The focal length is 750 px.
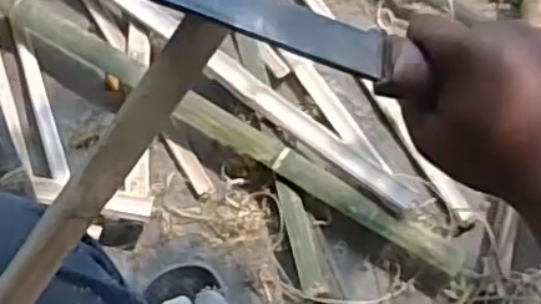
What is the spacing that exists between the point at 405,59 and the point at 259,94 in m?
0.488

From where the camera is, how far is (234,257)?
853mm

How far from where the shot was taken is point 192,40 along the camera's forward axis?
15.62 inches

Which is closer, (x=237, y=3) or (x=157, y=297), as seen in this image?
(x=237, y=3)

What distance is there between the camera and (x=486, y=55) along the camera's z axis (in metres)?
0.390

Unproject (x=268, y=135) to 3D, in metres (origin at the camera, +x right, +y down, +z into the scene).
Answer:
(-0.002, -0.020, 0.880)

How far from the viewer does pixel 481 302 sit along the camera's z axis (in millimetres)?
833

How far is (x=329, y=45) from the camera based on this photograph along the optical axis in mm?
410

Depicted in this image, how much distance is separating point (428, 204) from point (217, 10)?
55.4 cm

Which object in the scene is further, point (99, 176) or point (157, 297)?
point (157, 297)

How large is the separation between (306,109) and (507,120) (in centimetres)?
54.8

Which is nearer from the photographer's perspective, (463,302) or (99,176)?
(99,176)

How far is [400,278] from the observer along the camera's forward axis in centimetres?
84.7

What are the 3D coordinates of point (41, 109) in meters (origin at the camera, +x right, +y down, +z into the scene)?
(-0.275, -0.052, 0.889)

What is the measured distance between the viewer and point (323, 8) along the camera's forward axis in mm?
976

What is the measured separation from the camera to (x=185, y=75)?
39.9cm

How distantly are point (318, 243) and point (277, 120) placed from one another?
5.94 inches

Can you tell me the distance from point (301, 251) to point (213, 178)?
0.444ft

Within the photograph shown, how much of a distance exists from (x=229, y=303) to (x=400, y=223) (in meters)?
0.211

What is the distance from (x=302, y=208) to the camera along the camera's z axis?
0.856m

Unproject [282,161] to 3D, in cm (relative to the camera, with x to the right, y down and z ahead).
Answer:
(1.3, 1.1, 85.7)
